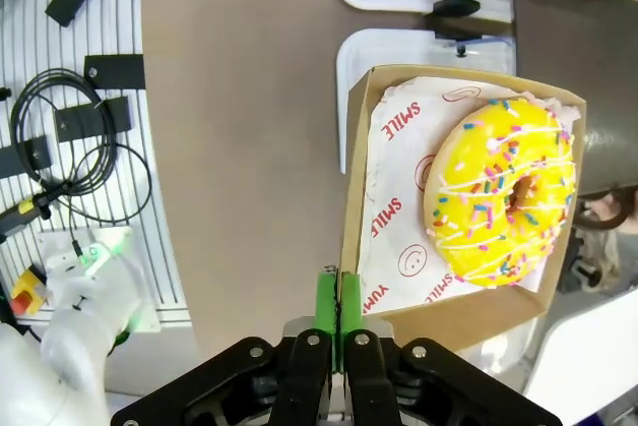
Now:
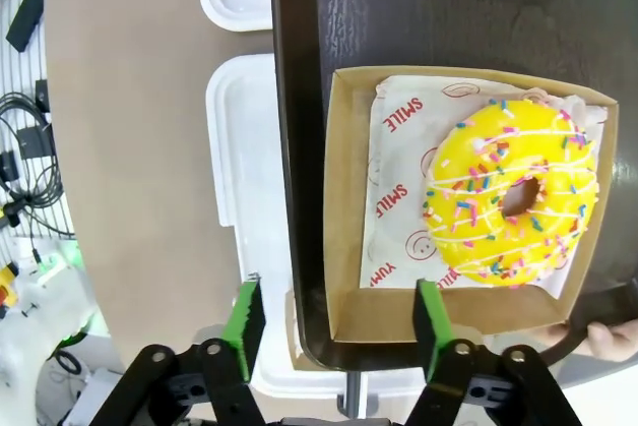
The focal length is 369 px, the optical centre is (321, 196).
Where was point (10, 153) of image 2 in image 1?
[42, 137]
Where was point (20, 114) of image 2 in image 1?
[60, 93]
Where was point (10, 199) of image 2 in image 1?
[40, 189]
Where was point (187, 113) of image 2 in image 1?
[307, 76]
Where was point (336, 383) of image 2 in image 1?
hidden
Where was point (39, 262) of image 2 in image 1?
[80, 255]
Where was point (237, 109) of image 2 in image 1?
[358, 73]
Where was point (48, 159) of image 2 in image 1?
[93, 139]
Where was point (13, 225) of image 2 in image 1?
[45, 217]
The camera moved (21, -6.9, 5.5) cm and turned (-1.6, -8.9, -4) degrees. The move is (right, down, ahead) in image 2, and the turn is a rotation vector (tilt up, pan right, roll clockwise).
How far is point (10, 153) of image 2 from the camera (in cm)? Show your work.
Same point in image 1: (42, 137)
Lens distortion: too large to triangulate
Depth by eye ≈ 54.6 cm
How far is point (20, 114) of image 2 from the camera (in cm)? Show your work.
Same point in image 1: (60, 93)
Lens distortion: too large to triangulate
Depth by eye ≈ 52.0 cm
